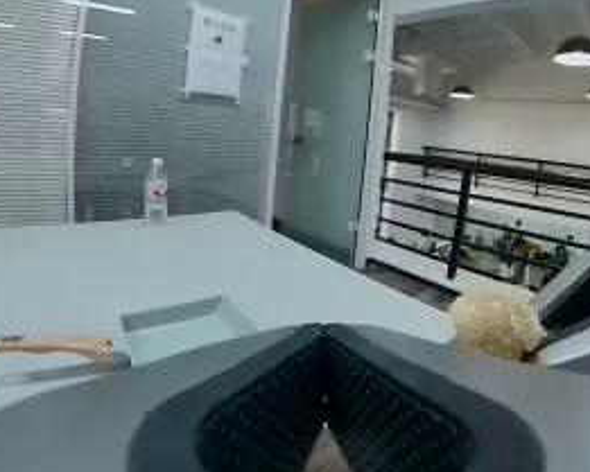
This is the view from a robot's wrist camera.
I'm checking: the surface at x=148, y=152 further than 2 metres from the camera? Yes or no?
no

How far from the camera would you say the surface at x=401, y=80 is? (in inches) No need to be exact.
101 inches

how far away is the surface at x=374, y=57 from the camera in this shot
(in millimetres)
2024 millimetres

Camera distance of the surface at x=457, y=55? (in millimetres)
2500 millimetres

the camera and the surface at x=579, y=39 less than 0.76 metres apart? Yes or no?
no

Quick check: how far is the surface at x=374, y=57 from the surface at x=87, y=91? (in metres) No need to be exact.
1.75 metres

